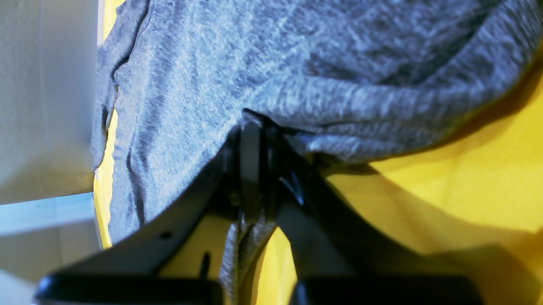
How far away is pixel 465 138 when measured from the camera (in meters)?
0.084

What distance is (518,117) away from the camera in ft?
0.241

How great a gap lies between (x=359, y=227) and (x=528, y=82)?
2.80 inches

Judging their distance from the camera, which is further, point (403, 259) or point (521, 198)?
point (521, 198)

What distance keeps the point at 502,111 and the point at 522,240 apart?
0.043m

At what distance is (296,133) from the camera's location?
0.349 feet

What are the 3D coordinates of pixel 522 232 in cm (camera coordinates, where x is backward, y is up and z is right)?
(-7.3, -2.6, 8.1)

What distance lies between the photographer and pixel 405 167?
99 mm

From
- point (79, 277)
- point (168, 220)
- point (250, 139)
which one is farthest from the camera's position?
point (250, 139)

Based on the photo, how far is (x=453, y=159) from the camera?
87mm

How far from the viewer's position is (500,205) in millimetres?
77

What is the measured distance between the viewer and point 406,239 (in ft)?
0.323

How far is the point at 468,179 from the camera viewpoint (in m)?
0.084

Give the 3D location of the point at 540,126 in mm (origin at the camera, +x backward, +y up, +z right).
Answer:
(-70, 8, 83)

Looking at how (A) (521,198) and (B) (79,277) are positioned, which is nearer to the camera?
(B) (79,277)

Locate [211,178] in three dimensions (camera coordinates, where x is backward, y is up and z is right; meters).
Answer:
(-0.082, -0.009, -0.021)

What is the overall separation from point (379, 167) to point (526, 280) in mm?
58

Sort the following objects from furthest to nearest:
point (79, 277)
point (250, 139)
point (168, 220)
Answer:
point (250, 139) → point (168, 220) → point (79, 277)

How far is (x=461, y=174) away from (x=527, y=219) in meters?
0.022

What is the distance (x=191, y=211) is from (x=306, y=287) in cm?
4.0

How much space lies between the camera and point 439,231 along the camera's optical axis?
0.296 ft

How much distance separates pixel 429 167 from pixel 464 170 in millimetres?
11

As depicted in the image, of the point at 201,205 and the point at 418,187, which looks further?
the point at 418,187
